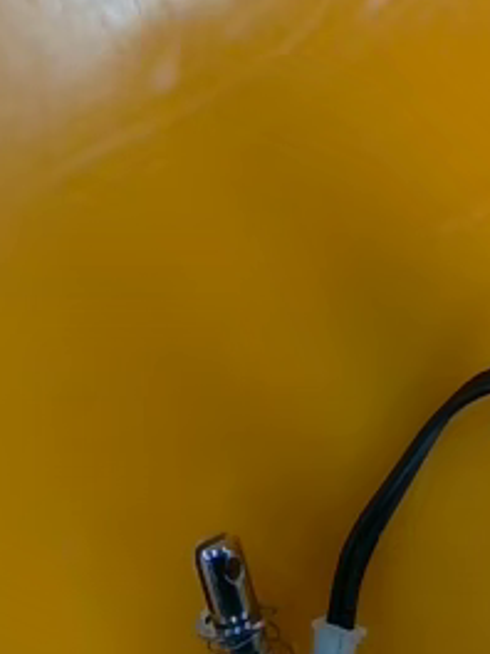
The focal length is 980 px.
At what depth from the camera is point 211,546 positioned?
113 mm

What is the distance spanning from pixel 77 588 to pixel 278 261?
0.156 ft

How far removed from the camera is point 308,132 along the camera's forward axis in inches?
4.34

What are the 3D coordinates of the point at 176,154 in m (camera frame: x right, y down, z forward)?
(-0.008, -0.019, 0.111)

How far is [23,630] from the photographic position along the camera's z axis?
0.122 metres

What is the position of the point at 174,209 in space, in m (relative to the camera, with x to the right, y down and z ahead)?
(-0.008, -0.013, 0.112)

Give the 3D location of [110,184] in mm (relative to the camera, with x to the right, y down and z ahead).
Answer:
(-15, -16, 111)

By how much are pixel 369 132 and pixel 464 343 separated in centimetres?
2.7

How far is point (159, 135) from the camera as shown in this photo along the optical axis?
0.361 feet

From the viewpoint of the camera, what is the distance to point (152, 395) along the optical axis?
11.6 centimetres

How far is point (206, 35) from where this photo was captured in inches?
4.25

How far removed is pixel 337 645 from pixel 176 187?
0.058m

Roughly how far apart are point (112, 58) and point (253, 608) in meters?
0.065

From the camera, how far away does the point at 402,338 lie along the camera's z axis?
11.5cm

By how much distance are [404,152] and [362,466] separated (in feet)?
0.125

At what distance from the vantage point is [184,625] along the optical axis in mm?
123

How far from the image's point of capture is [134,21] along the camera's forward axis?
108 millimetres

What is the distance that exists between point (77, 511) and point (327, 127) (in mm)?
54
